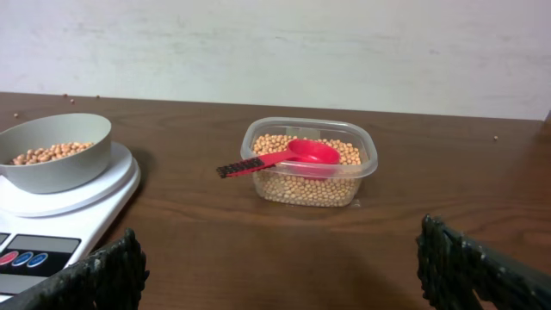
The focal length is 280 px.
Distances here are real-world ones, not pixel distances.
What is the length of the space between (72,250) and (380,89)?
56.7 cm

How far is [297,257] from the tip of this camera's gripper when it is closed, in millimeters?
205

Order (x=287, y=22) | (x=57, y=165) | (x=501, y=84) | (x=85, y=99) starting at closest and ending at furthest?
(x=57, y=165), (x=287, y=22), (x=501, y=84), (x=85, y=99)

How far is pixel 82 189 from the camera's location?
0.997 ft

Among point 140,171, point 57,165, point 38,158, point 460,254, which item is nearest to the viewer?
point 460,254

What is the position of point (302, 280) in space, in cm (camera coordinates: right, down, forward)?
(2.8, 12.0, 26.4)

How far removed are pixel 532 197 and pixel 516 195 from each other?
0.020m

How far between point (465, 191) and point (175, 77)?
1.838 feet

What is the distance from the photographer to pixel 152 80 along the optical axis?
598mm

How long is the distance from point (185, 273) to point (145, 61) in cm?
47.2

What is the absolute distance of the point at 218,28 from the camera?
1.754 ft

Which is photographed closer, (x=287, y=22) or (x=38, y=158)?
(x=38, y=158)

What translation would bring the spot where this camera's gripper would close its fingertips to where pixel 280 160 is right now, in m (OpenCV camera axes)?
(0.008, -0.027, 0.198)

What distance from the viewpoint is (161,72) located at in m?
0.587

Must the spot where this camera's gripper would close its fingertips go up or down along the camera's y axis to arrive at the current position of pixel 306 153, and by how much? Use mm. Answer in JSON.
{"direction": "up", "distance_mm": 35}

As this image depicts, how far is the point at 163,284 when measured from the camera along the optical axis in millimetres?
256

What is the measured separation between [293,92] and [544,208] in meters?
0.437

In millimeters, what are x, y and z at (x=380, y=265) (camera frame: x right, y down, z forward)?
(108, 113, 280)

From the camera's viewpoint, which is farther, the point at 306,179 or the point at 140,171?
the point at 140,171

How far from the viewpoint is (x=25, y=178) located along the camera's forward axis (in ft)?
0.887

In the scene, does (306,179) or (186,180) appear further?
(186,180)

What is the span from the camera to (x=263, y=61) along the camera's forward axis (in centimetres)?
56.4

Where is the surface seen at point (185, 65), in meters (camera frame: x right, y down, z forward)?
(-0.181, -0.182, 0.577)

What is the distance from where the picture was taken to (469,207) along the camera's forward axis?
1.163ft

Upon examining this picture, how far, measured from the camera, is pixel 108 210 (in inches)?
11.90

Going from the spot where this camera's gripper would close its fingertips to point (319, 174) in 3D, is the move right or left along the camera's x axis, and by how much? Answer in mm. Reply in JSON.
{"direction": "right", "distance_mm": 50}

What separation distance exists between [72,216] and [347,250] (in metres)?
0.292
